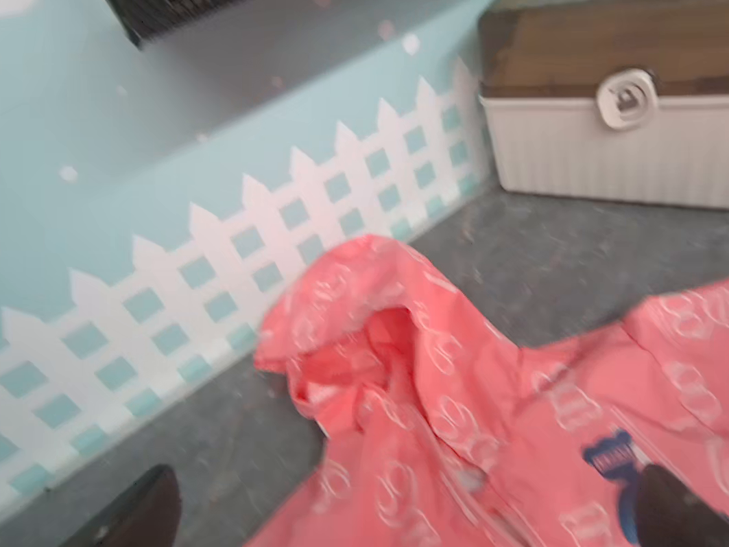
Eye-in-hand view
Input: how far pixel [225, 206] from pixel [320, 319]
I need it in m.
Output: 0.161
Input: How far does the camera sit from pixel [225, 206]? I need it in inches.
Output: 19.8
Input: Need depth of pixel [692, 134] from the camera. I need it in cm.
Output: 41.9
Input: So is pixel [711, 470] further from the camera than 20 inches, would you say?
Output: Nope.
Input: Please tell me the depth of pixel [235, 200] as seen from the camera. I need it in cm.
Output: 50.5
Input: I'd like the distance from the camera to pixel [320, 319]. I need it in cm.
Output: 44.9
